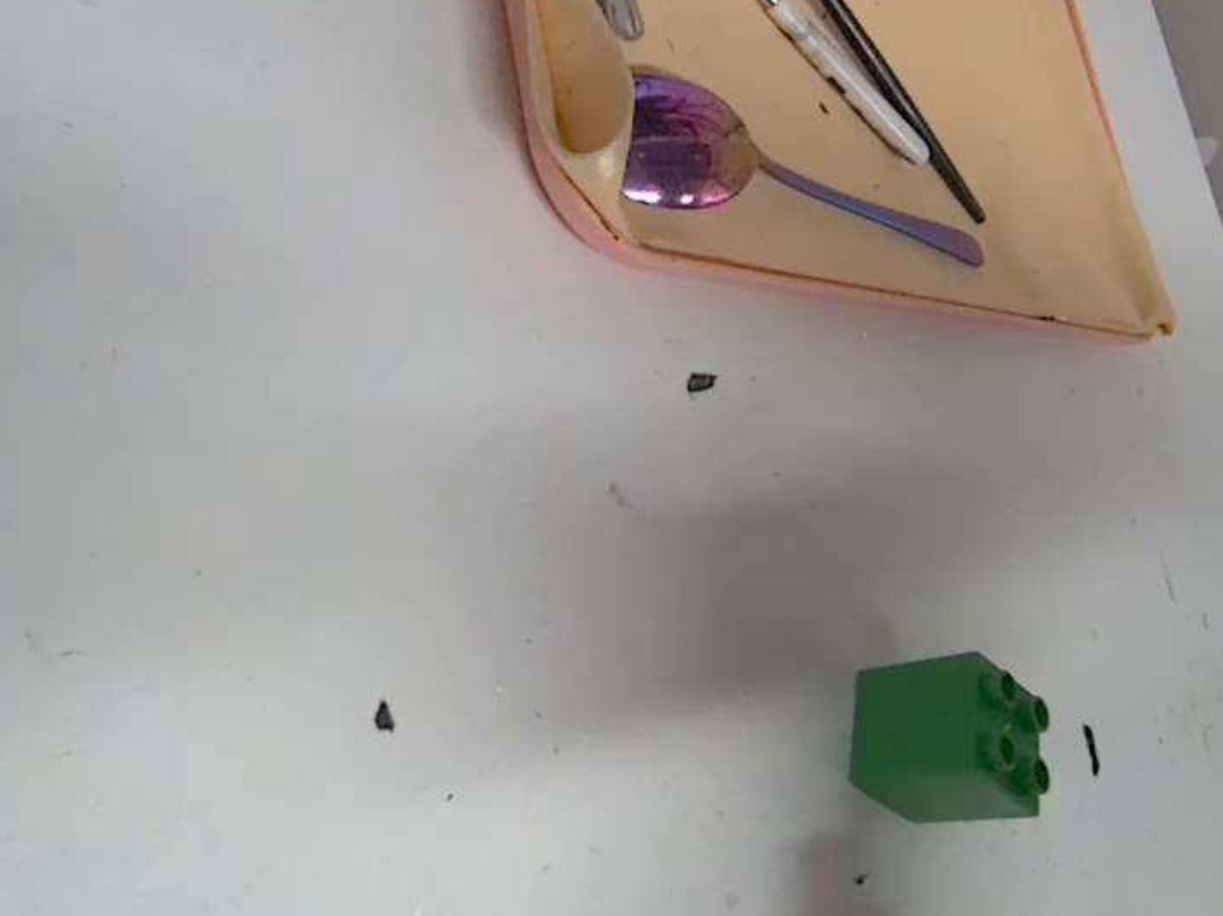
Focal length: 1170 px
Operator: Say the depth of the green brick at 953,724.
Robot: 0.310 m
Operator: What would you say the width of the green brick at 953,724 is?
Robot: 0.048 m
